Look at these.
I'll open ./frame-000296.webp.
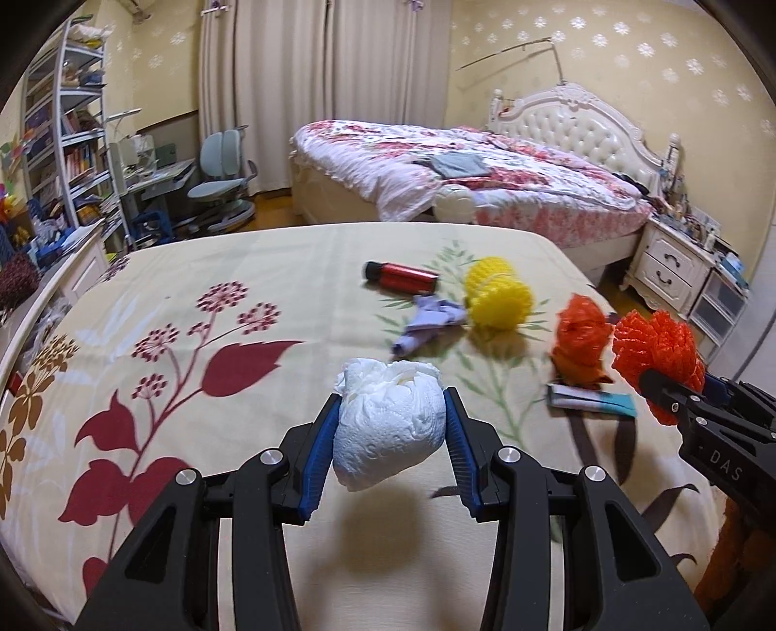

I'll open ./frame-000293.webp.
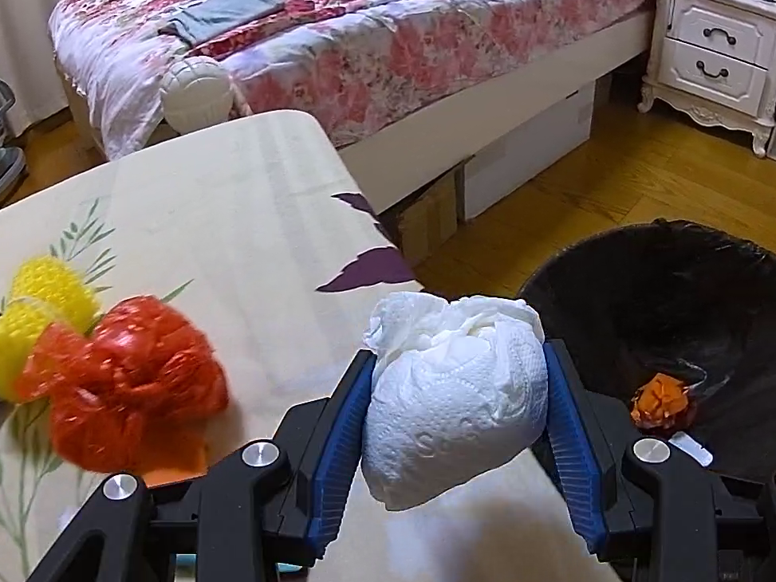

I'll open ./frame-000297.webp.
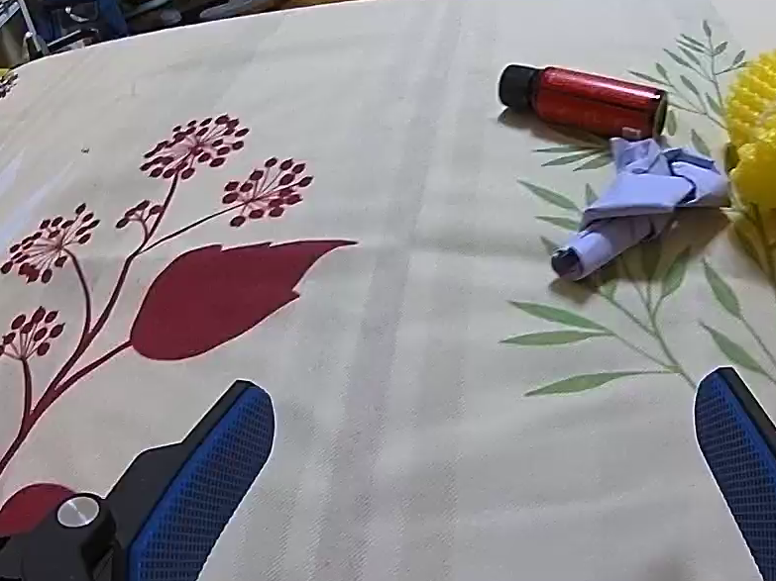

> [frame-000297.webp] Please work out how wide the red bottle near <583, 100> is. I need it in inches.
1.0 inches.
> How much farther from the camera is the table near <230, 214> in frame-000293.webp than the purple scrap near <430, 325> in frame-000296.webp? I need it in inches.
2.2 inches.
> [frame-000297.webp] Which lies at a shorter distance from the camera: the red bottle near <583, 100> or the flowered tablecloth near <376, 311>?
The flowered tablecloth.
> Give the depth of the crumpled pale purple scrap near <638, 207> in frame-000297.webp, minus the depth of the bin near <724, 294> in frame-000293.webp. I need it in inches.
-7.0 inches.
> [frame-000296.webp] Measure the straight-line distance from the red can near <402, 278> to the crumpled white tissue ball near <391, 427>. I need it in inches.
7.5 inches.
